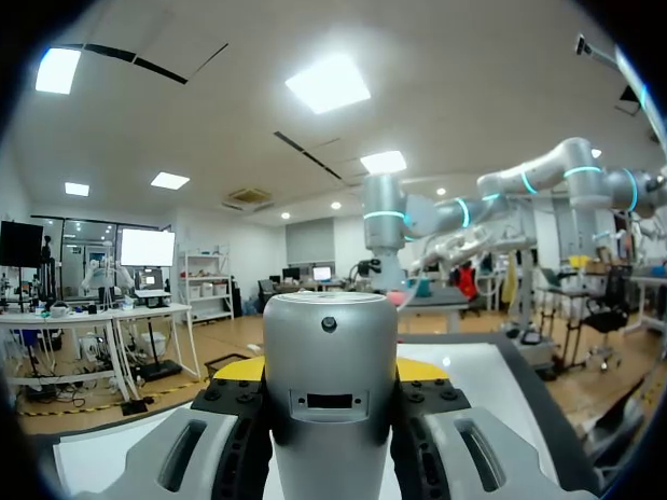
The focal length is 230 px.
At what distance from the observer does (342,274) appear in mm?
5439

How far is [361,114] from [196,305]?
178.75 inches

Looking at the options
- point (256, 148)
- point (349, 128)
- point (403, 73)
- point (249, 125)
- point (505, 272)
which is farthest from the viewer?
point (505, 272)

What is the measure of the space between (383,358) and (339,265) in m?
5.42

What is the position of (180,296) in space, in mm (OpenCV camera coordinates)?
(-3196, 936, 3920)

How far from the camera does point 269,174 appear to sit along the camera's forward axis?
136.82 inches

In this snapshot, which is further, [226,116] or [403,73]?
[226,116]

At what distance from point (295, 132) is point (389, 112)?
3.594ft

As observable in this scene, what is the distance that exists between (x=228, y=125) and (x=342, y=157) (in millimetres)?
1667

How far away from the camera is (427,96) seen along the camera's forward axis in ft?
5.79

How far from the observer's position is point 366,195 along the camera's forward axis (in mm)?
539

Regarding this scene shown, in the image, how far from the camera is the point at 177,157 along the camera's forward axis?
244.6 cm

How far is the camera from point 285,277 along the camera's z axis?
5.79 metres

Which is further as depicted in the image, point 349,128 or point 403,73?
point 349,128

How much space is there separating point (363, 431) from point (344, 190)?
4.43 metres

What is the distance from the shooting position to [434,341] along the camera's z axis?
65.6 cm

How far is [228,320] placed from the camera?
14.556 ft

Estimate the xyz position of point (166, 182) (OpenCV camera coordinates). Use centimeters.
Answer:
(-279.4, -117.0, 296.3)

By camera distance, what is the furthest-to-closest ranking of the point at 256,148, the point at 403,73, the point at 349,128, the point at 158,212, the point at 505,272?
1. the point at 158,212
2. the point at 505,272
3. the point at 256,148
4. the point at 349,128
5. the point at 403,73

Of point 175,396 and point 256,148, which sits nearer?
point 175,396

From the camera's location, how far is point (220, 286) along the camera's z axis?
461.7 centimetres

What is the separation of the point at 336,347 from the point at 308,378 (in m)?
0.01

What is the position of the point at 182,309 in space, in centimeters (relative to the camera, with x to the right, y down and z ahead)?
(-132.0, 50.5, 163.0)
